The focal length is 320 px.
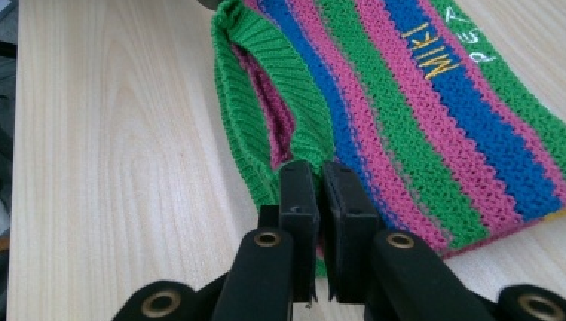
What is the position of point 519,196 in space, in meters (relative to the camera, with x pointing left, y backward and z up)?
(-0.072, -0.098, -0.011)

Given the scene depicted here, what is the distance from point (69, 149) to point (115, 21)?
9.9 centimetres

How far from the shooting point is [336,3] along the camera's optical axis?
0.169 meters

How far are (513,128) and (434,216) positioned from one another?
0.141 feet

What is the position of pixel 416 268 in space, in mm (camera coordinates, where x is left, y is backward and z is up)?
(-25, -59, -20)

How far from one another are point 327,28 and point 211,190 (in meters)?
0.100

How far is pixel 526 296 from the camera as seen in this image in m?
0.055

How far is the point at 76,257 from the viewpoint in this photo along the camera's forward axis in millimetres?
151

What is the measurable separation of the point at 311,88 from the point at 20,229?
161 mm

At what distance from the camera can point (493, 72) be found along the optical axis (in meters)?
0.126

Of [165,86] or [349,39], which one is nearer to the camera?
[349,39]

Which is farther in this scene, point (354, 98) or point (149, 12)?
point (149, 12)

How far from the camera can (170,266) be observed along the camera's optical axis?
0.142 metres

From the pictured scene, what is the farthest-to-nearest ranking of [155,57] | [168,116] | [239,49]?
[155,57] > [168,116] > [239,49]

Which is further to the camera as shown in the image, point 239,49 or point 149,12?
point 149,12

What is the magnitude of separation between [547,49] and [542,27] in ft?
0.049

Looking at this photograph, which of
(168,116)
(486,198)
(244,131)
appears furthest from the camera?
(168,116)

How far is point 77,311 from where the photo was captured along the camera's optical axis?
0.140 metres

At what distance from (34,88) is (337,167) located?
212 millimetres

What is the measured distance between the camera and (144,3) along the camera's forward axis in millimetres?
225

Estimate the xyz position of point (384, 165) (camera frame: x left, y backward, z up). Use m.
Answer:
(-0.035, -0.113, -0.002)

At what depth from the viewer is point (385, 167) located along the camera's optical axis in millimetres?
113

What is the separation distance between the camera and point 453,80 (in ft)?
0.422
